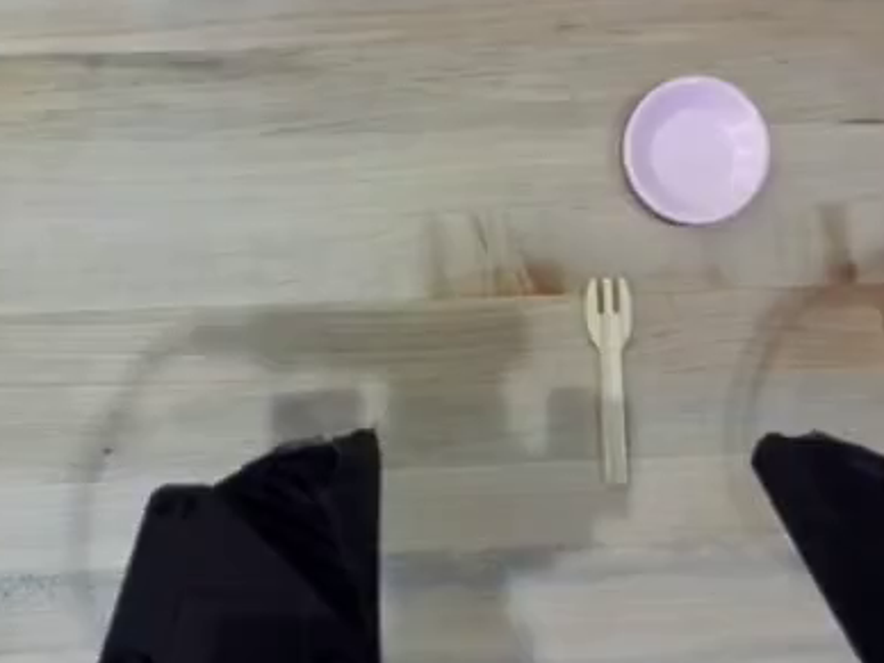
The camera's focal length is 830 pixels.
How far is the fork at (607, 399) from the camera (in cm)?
45.3
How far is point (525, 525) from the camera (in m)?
0.45
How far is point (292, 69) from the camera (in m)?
0.45
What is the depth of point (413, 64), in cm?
44.8
